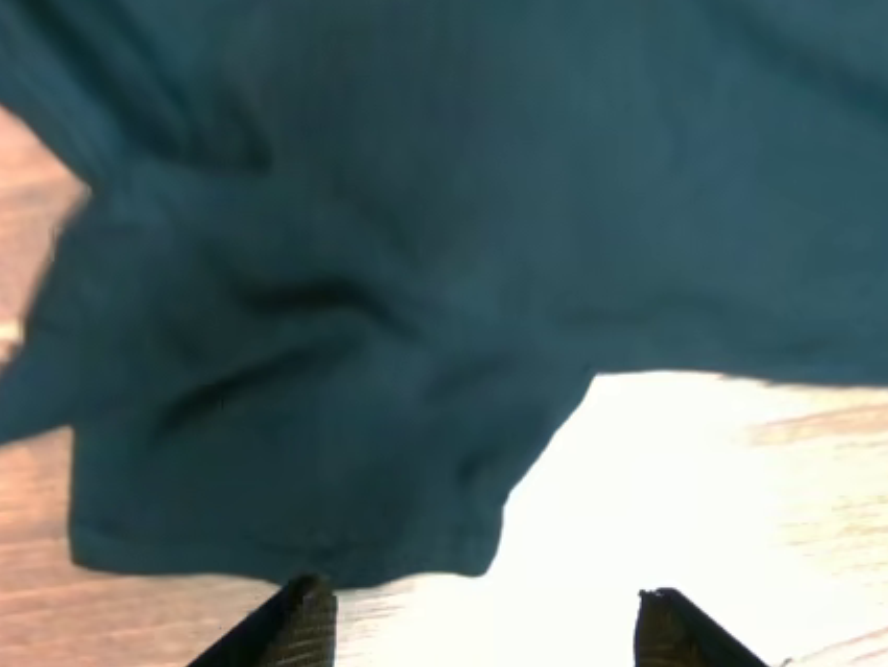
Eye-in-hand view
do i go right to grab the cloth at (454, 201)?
No.

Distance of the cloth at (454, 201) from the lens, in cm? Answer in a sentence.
It's about 21.9 centimeters away.

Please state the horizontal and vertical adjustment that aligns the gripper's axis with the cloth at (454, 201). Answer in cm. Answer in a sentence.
It's 1.1 centimeters left and 2.5 centimeters up.

